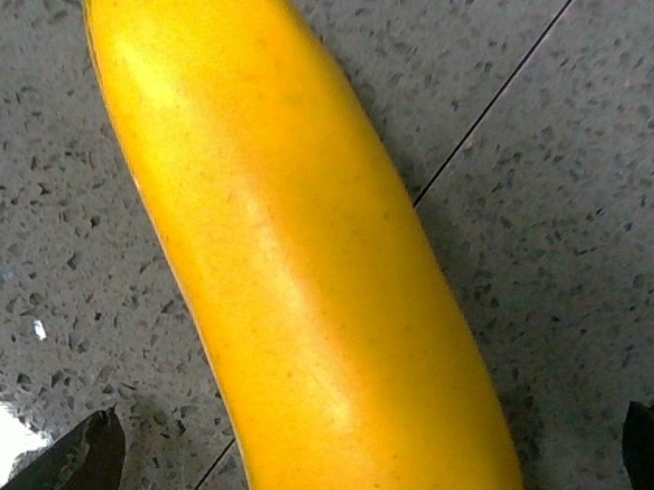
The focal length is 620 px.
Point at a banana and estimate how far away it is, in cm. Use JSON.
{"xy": [374, 442], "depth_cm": 7.5}
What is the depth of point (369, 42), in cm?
12.3
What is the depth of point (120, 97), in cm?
8.6
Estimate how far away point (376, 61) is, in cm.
12.2
